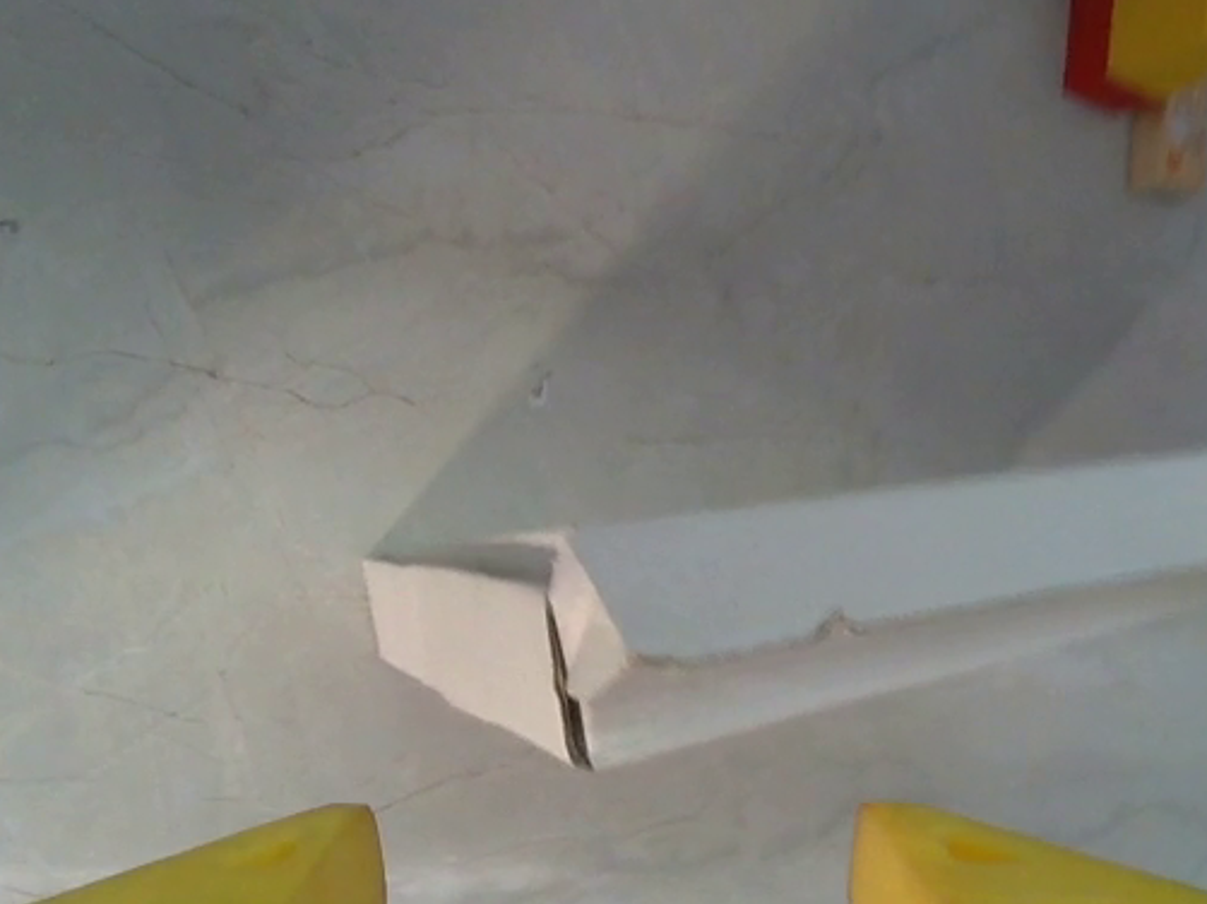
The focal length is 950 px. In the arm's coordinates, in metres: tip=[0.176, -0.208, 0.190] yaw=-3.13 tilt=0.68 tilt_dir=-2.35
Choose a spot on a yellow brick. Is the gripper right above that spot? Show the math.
Yellow brick: pixel (1191, 25)
Going straight down, the gripper lands at: (277, 640)
Error right in the picture ≈ 0.296 m
Error up in the picture ≈ 0.201 m
Picture right, in the arm's axes = (cos(yaw), sin(yaw)) = (cos(-3.13), sin(-3.13)) = (-1.000, -0.012)
Picture up, in the arm's axes = (-sin(yaw), cos(yaw)) = (0.012, -1.000)
Move = error right × picture right + error up × picture up = 0.296 × (-1.000, -0.012) + 0.201 × (0.012, -1.000) = (-0.294, -0.205) m
Goal = tip + move = (0.176, -0.208) + (-0.294, -0.205) = (-0.118, -0.413) m
Length of the move = √((-0.294)² + (-0.205)²) = 0.358 m
Lined up (within 0.02 m)? 0.358 ≥ 0.02, so no
